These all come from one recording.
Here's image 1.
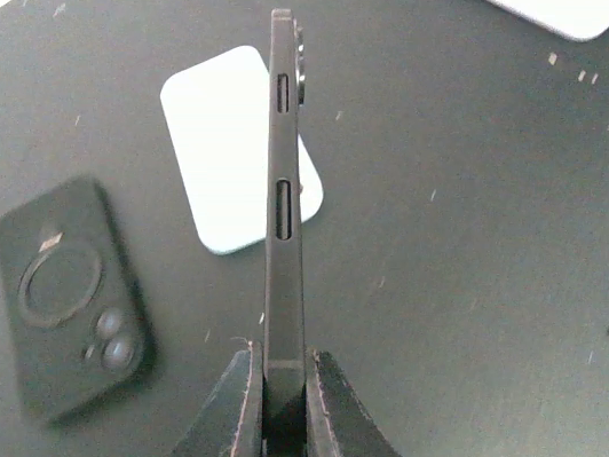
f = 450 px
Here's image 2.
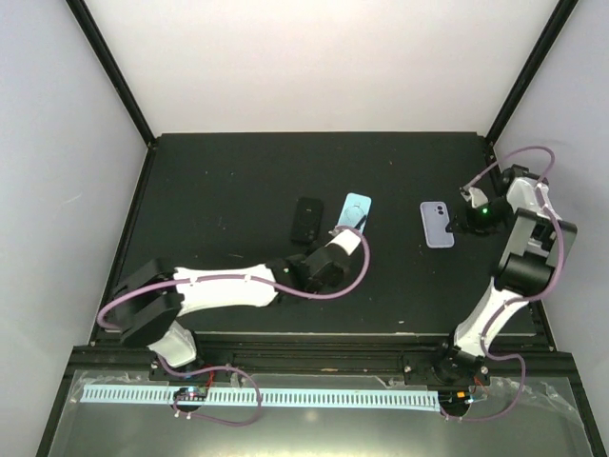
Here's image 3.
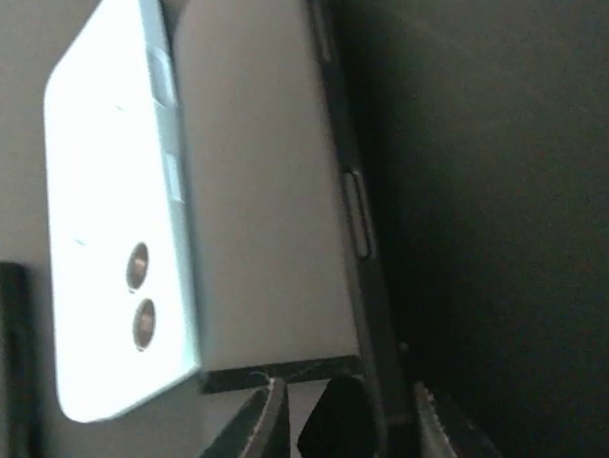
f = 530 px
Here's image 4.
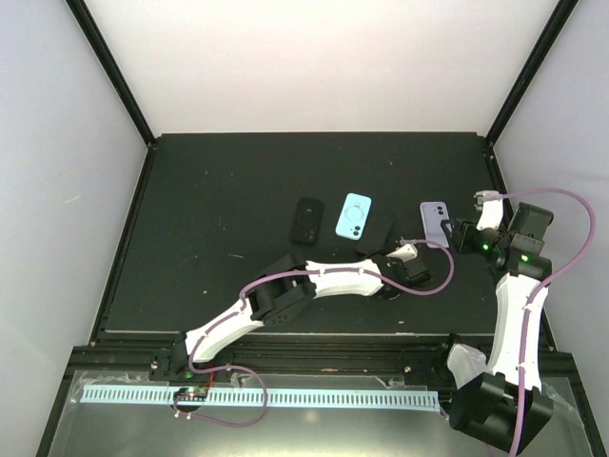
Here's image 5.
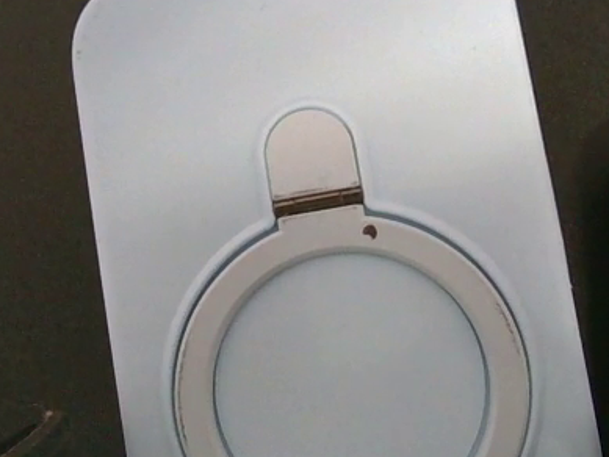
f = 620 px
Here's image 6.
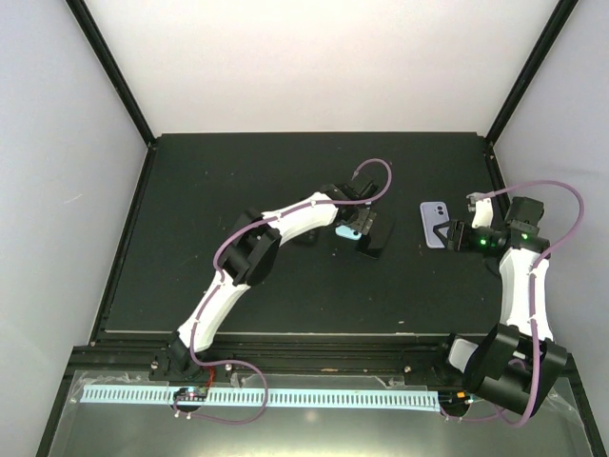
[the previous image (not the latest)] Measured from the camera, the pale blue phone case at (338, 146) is 0.100 m away.
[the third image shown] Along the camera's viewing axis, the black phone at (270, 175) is 0.114 m out.
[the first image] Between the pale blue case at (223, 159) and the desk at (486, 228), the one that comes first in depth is the desk.
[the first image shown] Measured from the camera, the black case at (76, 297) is 0.254 m away.
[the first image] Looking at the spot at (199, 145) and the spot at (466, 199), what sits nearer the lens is the spot at (466, 199).
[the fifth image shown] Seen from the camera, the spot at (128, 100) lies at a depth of 0.105 m.
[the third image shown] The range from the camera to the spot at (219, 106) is 0.139 m.
